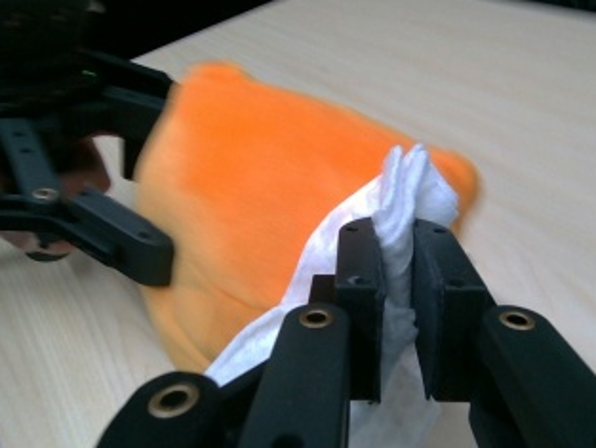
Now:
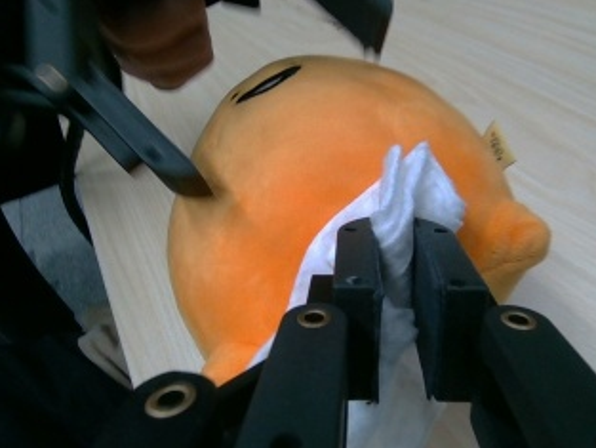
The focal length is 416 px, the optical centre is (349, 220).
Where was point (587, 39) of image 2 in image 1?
[464, 111]
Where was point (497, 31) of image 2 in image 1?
[390, 102]
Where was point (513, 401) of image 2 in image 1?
on the gripper
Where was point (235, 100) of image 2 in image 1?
moved
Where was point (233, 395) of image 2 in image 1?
on the gripper
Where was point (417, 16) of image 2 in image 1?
[320, 86]
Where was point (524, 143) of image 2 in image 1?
hidden
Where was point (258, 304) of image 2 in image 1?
hidden
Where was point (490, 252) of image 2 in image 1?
hidden
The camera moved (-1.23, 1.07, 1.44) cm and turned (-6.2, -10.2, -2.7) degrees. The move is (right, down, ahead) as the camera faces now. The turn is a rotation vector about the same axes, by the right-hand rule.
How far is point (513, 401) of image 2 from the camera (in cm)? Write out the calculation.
Same point in image 1: it moves with the camera, so can't triangulate
Depth ~ 5.4 cm
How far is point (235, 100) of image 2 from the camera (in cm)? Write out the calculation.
Same point in image 1: it moved, so can't triangulate
Depth ~ 14.5 cm
